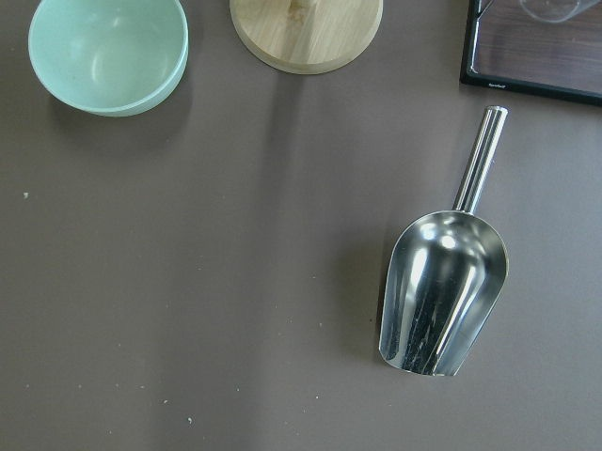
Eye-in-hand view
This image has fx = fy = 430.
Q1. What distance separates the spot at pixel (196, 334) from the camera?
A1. 39.1 cm

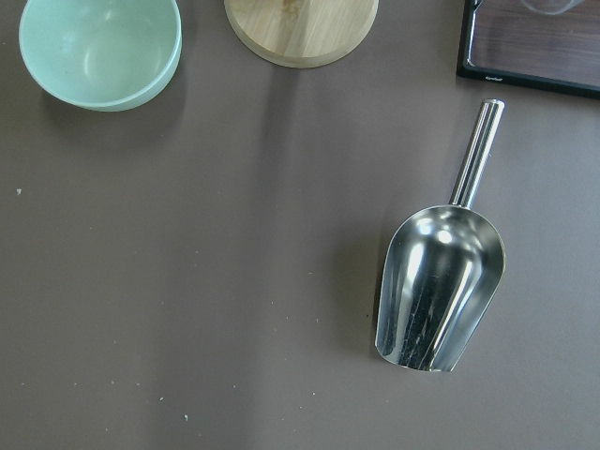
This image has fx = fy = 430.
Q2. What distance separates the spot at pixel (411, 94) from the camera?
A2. 41.7 cm

